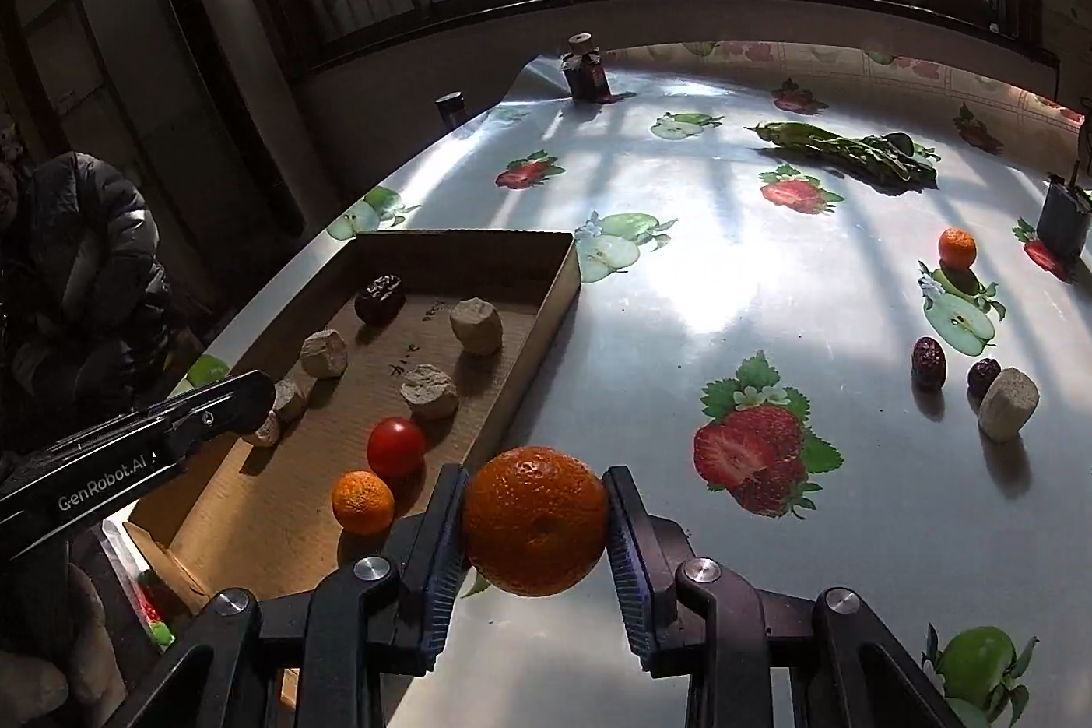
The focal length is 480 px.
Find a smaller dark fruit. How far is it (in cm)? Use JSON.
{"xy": [928, 354], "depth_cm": 18.8}
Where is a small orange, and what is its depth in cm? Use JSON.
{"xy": [535, 509], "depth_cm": 9.8}
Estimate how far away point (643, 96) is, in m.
0.572
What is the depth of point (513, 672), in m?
0.161
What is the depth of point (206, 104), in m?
1.375
